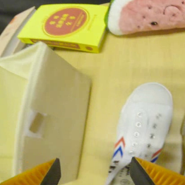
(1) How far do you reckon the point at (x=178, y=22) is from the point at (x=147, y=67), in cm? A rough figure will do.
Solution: 13 cm
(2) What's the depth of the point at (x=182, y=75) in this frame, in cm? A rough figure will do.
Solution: 23 cm
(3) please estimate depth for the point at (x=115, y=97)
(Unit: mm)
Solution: 284 mm
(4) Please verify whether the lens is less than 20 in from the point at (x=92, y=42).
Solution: Yes
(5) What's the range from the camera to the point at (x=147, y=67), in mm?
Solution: 272 mm
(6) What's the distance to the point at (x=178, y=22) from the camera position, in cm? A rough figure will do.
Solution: 21 cm
